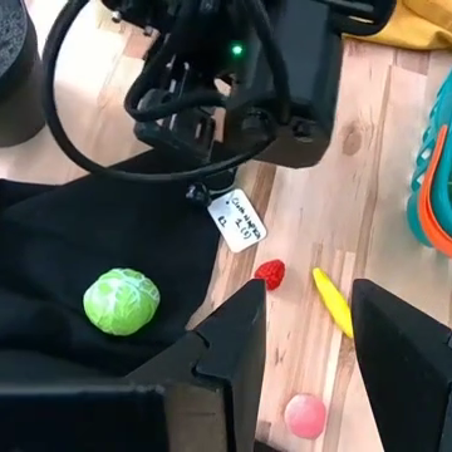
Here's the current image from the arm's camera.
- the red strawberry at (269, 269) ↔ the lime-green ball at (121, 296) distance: 11.8cm.
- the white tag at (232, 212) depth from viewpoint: 36.1cm.
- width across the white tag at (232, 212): 3.5cm.
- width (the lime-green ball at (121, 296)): 4.8cm.
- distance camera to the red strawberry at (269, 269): 34.1cm.
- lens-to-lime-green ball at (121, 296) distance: 29.1cm.
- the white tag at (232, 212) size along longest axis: 4.9cm.
